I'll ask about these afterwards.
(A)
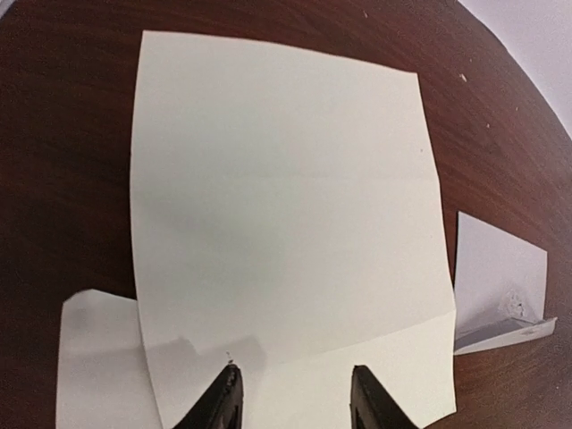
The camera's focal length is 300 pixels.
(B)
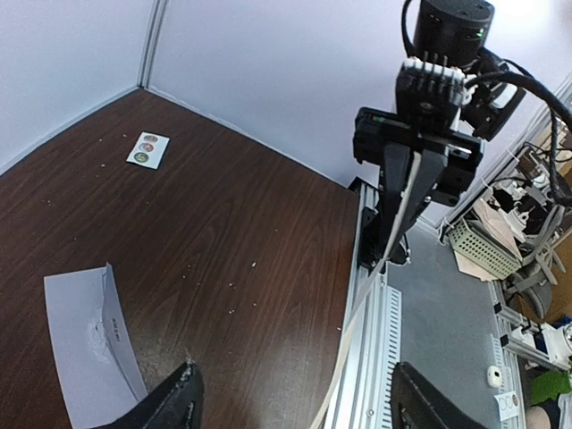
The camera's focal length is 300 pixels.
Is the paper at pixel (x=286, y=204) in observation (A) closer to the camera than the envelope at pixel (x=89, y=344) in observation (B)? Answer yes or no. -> yes
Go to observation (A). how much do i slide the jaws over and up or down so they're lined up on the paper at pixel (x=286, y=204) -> 0.006 m left, 0.034 m up
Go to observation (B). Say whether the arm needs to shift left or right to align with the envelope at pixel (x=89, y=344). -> left
